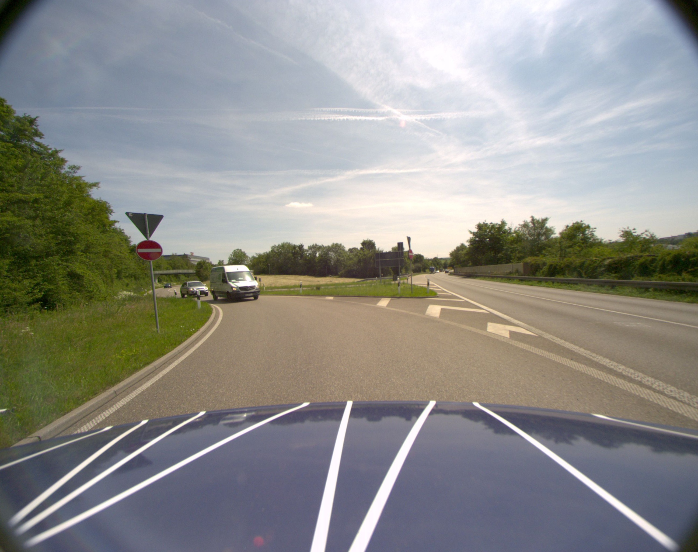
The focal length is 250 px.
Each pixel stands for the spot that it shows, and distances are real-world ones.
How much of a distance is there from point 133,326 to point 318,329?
670 centimetres

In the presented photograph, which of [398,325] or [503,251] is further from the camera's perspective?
[503,251]

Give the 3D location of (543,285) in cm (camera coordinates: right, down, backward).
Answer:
(1593, 53, -2025)

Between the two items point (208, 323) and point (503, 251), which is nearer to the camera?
point (208, 323)

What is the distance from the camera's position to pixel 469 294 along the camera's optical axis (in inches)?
637

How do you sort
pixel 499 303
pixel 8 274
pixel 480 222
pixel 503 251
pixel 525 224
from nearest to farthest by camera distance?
pixel 499 303 → pixel 8 274 → pixel 525 224 → pixel 503 251 → pixel 480 222

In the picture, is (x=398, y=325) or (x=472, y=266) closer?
(x=398, y=325)

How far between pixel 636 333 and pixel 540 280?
1797cm

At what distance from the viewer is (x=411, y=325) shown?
24.6 feet

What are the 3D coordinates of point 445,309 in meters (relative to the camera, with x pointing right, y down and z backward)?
(4.02, 1.28, -10.37)

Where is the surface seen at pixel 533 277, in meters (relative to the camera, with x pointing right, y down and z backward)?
(17.11, -0.12, -22.96)

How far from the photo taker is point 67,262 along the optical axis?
17200 mm

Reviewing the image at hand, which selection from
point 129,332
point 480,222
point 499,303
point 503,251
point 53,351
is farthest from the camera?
point 480,222

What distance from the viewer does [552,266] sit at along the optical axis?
69.7ft

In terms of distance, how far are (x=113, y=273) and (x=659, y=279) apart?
4853cm

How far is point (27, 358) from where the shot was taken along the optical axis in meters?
5.03

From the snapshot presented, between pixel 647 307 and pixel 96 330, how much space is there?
778 inches

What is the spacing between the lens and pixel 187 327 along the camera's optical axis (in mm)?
8284

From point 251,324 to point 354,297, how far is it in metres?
7.79

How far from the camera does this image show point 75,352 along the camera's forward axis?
5.73 meters

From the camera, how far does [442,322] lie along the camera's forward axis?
780 centimetres

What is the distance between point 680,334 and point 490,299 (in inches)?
298

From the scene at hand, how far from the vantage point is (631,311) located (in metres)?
8.71
